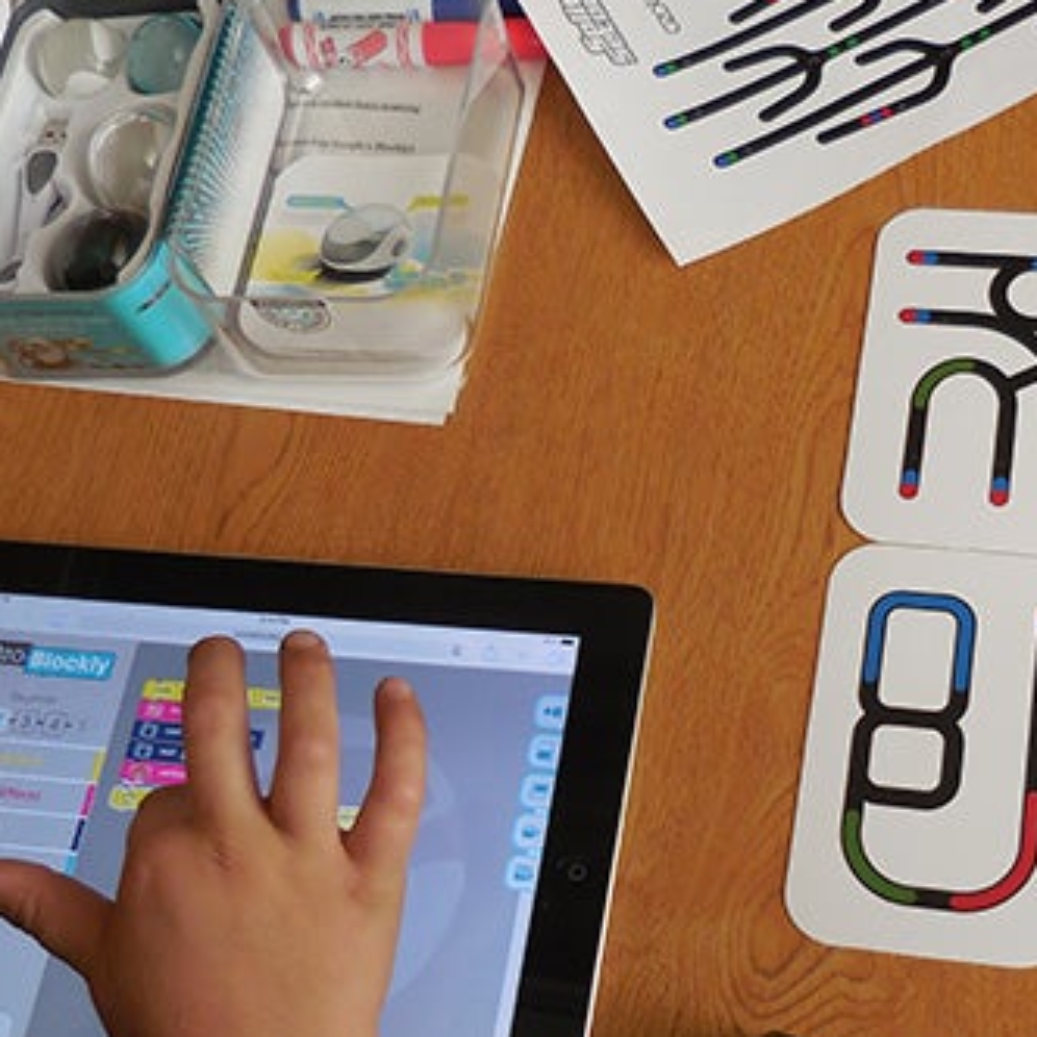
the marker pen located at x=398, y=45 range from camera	99 centimetres
